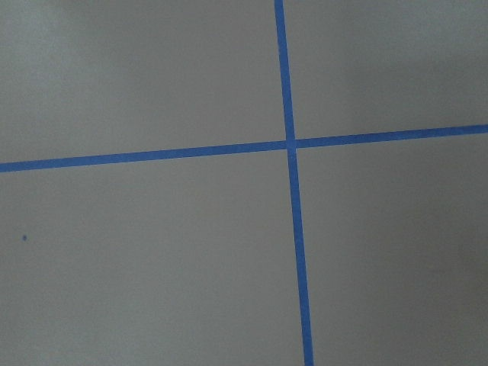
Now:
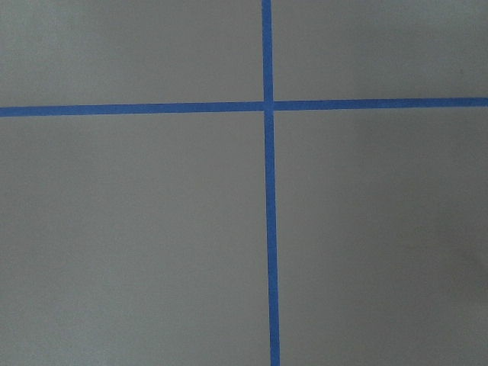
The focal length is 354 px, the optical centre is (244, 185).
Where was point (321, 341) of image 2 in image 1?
out of view
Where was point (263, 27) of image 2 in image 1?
[281, 72]
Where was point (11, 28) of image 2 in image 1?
[46, 86]
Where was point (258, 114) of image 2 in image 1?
[281, 152]
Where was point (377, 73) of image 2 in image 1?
[390, 108]
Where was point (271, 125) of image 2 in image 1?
[294, 162]
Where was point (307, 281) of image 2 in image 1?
[339, 309]
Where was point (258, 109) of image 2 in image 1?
[281, 148]
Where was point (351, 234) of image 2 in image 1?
[377, 261]
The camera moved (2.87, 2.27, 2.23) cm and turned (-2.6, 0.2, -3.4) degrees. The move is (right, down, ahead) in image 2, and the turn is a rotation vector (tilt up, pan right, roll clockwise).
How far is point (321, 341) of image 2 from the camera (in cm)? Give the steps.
Same point in image 1: out of view, so can't triangulate
Depth ≈ 37.3 cm
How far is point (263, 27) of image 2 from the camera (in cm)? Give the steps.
Same point in image 1: (281, 72)
Lens distortion: small
Without the rotation = (281, 72) rotated by (2.6, -0.2, 3.4) degrees = (288, 56)
Parallax in y = 56 − 27 = 29 px
Pixels from centre = 56 − 185 = -129 px
Depth = (focal length × move down − pixels from centre × move ahead) / parallax = (354 × 2.27 − (-129) × 2.23) / 29 = (803.58 − (-287.67)) / 29 = 1091.25 / 29 = 37.6 cm
